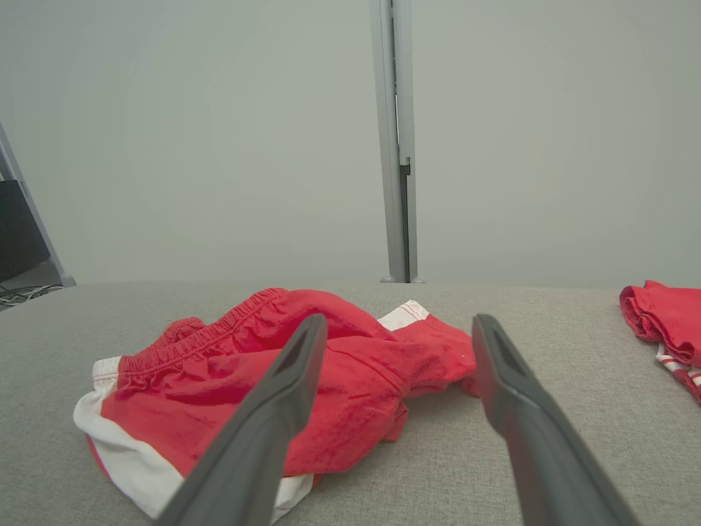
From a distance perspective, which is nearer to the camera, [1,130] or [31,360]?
[31,360]

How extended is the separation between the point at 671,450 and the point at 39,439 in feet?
1.456

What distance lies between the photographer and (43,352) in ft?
1.318

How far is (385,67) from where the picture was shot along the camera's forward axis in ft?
2.286

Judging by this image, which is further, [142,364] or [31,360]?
[31,360]

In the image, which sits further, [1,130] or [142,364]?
[1,130]

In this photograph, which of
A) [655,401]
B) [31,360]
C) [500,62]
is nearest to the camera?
[655,401]

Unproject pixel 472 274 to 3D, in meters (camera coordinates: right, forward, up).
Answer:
(0.271, 0.776, -0.025)

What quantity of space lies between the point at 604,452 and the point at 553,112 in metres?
0.611

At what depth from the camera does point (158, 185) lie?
3.058ft

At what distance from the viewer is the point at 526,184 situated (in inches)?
26.67

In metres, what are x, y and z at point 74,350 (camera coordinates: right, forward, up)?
(-0.290, 0.397, -0.093)

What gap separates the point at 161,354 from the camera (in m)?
0.308

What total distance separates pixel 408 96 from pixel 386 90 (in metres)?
0.045

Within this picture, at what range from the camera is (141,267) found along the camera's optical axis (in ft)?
3.428

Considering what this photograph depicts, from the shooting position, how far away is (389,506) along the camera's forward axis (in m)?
0.188

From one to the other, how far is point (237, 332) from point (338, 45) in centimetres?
61.4

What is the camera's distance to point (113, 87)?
34.28 inches

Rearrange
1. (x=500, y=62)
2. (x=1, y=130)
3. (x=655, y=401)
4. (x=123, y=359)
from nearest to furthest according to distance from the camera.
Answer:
1. (x=655, y=401)
2. (x=123, y=359)
3. (x=500, y=62)
4. (x=1, y=130)

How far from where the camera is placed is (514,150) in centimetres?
66.5

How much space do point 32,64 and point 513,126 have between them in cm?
107.4

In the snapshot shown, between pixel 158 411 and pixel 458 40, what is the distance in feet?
2.300

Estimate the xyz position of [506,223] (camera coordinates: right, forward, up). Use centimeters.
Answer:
(31.8, 71.4, 8.2)
